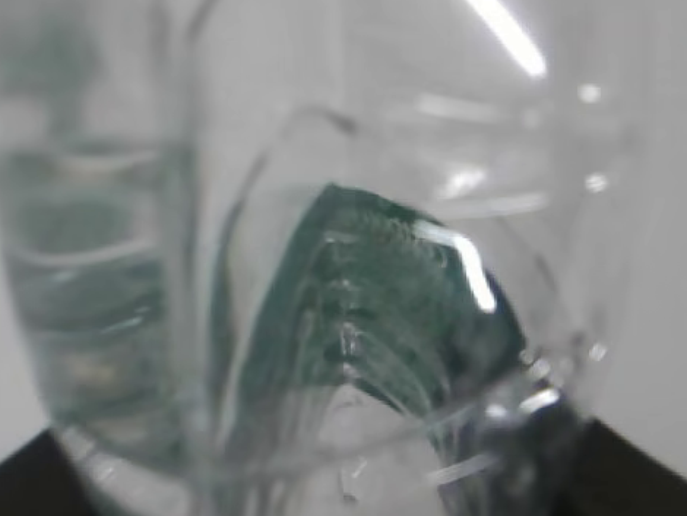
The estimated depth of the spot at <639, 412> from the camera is 34.7 cm.
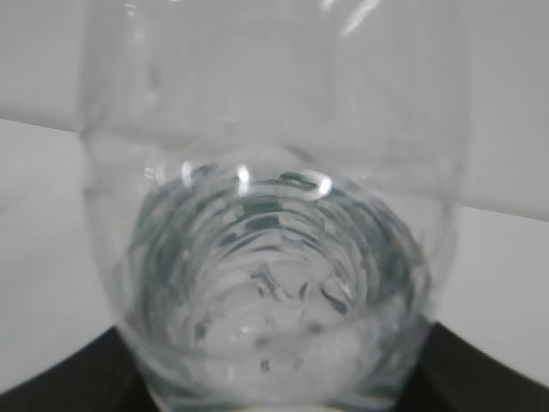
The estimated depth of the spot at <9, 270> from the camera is 36.9 cm.
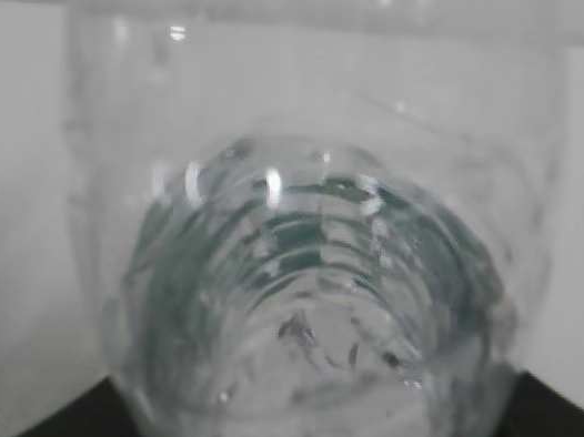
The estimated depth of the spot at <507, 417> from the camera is 7.3 cm.
